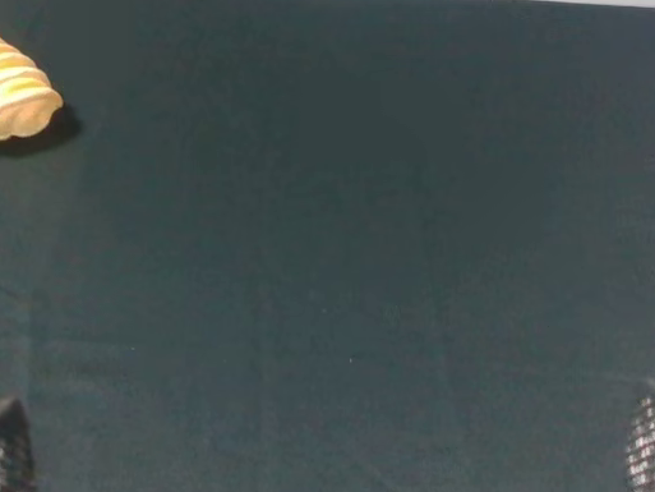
the depth at pixel (552, 413)? Answer in inches. Format: JSON -> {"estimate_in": 15.6}
How far from pixel (28, 376) is pixel (552, 413)? Answer in inches. Format: JSON -> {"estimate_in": 10.2}
Report the depth value at pixel (393, 124). Answer in inches. Format: JSON -> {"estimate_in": 20.8}
depth of pixel (399, 293)
Answer in inches. Format: JSON -> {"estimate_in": 17.2}
